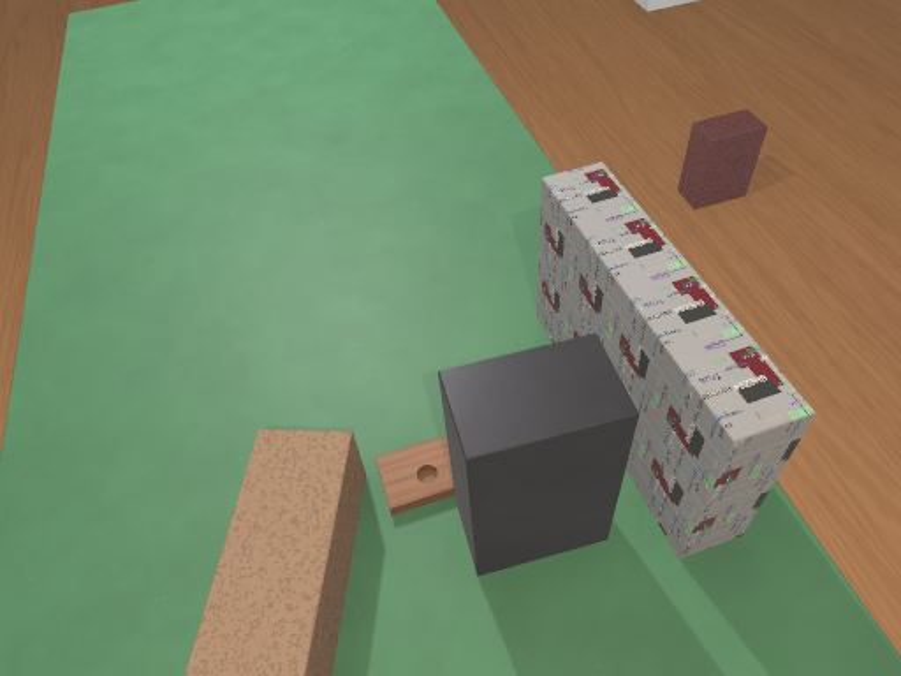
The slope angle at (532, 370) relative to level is 0°.
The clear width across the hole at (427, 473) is 15 millimeters.
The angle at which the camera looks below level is 49°.
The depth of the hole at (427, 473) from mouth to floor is 7 millimeters.
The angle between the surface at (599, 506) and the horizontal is 90°.
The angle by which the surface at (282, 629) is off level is 0°.
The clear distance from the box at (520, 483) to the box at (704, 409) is 34 millimeters.
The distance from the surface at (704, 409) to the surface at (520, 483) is 107 millimeters.
